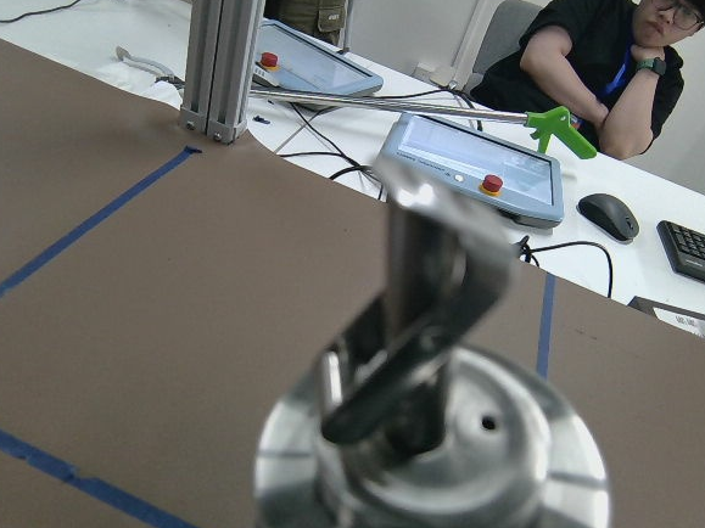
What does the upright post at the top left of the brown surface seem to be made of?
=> Metal, probably aluminium
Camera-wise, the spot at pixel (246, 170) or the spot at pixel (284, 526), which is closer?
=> the spot at pixel (284, 526)
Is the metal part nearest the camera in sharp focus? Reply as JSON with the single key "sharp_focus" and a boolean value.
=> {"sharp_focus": false}
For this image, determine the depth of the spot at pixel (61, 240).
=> 44.7 centimetres
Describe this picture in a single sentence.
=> A blurry metal tool is held over a brown surface marked with blue strips, while behind it a person in a black top leans by a white table with touchscreen-style control panels, a mouse and a keyboard.
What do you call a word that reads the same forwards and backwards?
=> It is called a palindrome.
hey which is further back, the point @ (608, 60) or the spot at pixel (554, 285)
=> the point @ (608, 60)
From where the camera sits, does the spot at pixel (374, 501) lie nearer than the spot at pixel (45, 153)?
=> yes
